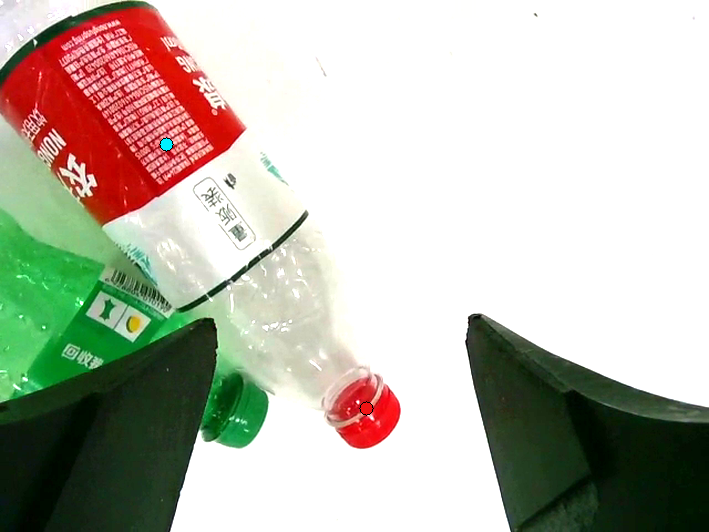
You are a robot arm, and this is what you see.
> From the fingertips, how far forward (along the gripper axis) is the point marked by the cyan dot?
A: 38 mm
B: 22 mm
A
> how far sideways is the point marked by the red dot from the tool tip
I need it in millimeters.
right 10 mm
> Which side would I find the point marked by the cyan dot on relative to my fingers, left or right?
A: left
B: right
A
